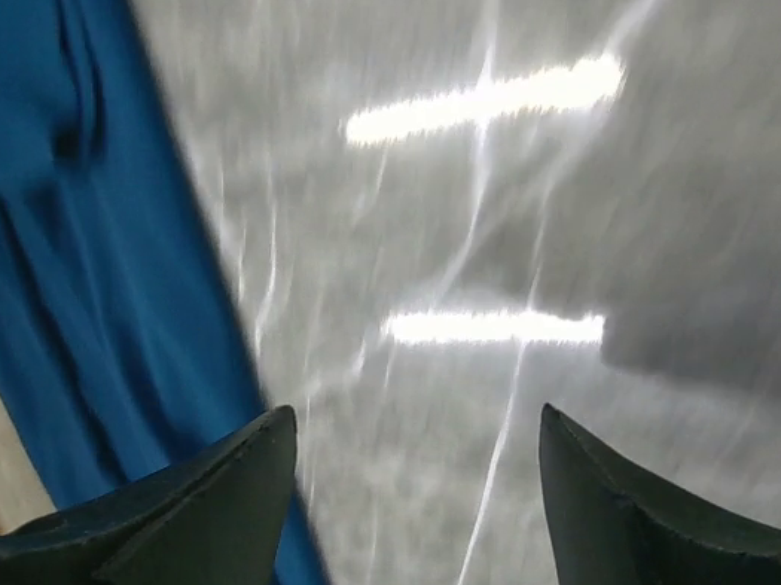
From the wrist camera view, how far is the blue cloth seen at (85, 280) from the fingertips? Report lengths in centimetres.
Answer: about 20.6 cm
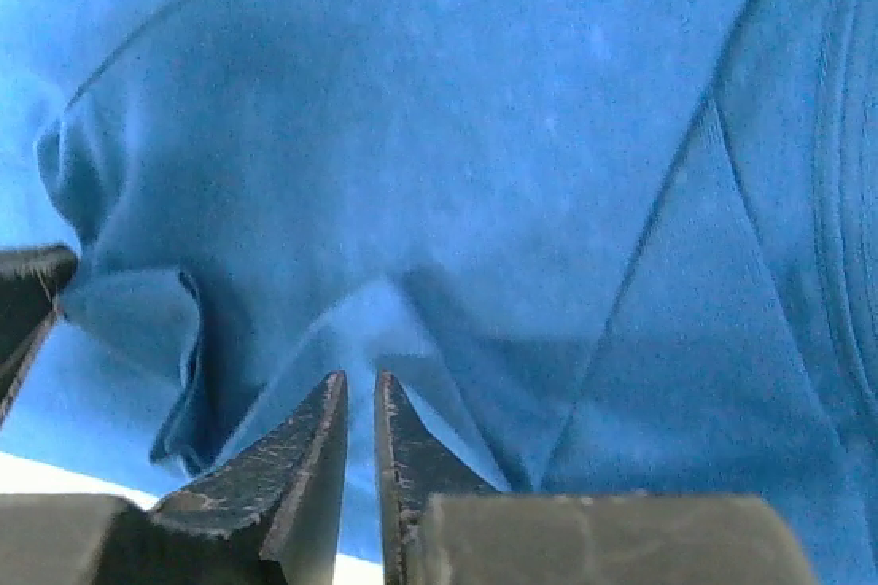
From the wrist camera view, how far is the blue cloth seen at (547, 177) from the fingertips? Report lengths in centimetres.
Answer: about 6.5 cm
